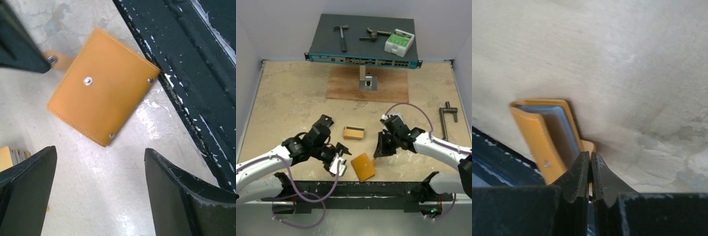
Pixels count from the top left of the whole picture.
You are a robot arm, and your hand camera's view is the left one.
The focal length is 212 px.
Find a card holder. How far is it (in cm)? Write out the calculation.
Pixel: (103, 91)
Edge pixels: (75, 129), (129, 48)
Size in pixels = √((129 − 75)² + (129 − 48)²) = 97 px
Physical size ≈ 10.3 cm
Distance = focal length × physical size ÷ size in pixels = 212 × 10.3 ÷ 97 = 22.5 cm
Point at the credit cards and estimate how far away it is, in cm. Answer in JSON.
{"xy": [0, 160], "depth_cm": 26.2}
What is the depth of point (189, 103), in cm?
21.4
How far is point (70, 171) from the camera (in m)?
0.261
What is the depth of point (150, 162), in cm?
12.9
